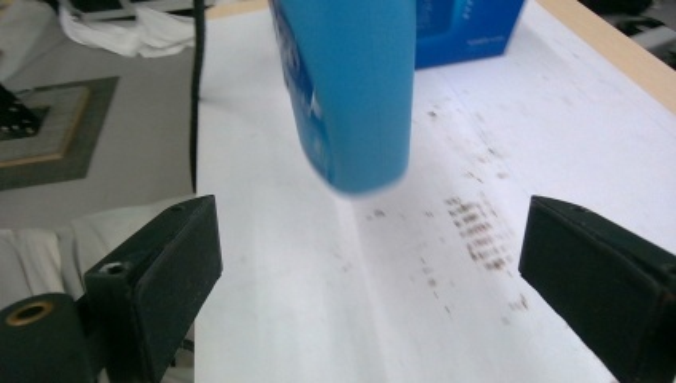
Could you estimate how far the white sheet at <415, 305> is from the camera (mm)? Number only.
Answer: 260
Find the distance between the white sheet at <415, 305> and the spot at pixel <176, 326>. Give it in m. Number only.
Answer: 0.217
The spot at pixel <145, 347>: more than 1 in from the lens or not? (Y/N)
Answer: Y.
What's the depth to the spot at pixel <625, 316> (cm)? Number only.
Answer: 6.6
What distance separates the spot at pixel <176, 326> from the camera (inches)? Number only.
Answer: 2.8
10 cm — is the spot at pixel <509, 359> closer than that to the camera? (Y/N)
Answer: N.
